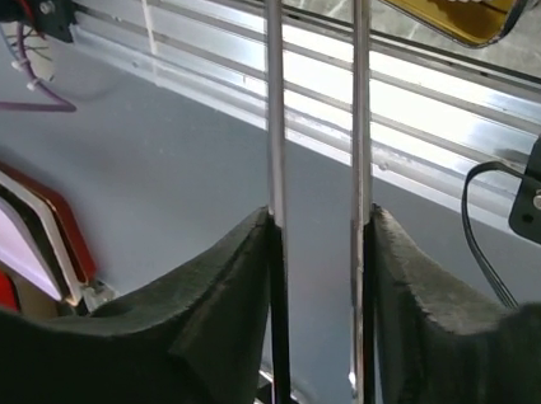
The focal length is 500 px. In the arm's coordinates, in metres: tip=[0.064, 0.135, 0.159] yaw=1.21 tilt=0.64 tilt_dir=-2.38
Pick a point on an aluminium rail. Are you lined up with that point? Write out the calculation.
Aluminium rail: pixel (432, 134)
Spot straight below the gripper: (499, 47)
Gap right in the picture ~ -0.030 m
Gap up in the picture ~ -0.062 m
Picture right, in the arm's axes = (cos(yaw), sin(yaw)) = (cos(1.21), sin(1.21)) = (0.353, 0.936)
Picture up, in the arm's axes = (-sin(yaw), cos(yaw)) = (-0.936, 0.353)
Move = gap right * picture right + gap up * picture up = -0.030 * (0.353, 0.936) + (-0.062) * (-0.936, 0.353) = (0.047, -0.050) m
Target = tip + move = (0.064, 0.135) + (0.047, -0.050) = (0.111, 0.085) m
Length of the move = sqrt(0.047**2 + (-0.050)**2) = 0.069 m
Lined up (within 0.02 m)? 0.069 >= 0.02, so no
